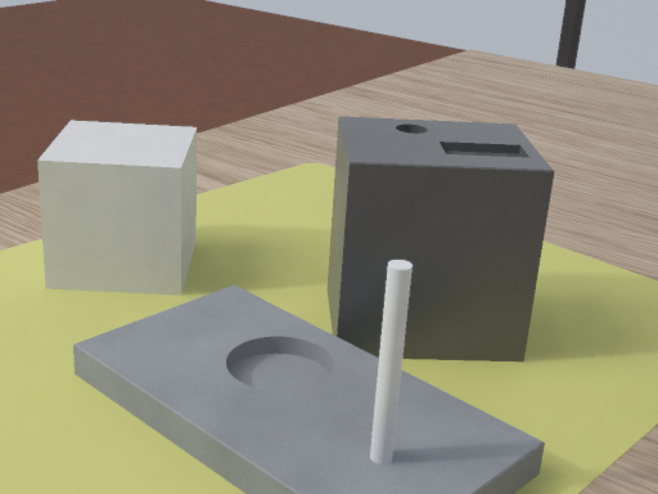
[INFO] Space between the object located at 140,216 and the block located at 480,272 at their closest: 59 mm
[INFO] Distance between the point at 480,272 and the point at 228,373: 95 mm
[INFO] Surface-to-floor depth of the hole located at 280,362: 7 mm
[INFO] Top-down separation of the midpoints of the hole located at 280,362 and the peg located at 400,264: 59 mm
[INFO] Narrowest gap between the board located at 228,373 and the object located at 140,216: 24 mm
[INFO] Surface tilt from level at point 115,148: 0°
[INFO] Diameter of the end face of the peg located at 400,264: 6 mm
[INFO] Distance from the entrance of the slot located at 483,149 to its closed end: 3 mm
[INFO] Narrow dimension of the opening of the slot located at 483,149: 14 mm
